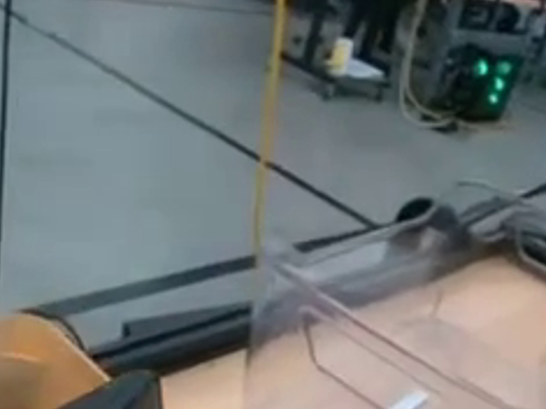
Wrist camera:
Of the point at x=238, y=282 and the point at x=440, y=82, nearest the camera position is the point at x=238, y=282.
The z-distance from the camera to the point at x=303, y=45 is 4.53 m.
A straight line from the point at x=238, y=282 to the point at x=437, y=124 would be 2.35 m long.
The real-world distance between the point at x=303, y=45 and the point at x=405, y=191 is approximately 1.75 m.
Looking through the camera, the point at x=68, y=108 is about 3.07 m away.
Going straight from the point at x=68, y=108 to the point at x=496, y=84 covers 2.41 m.
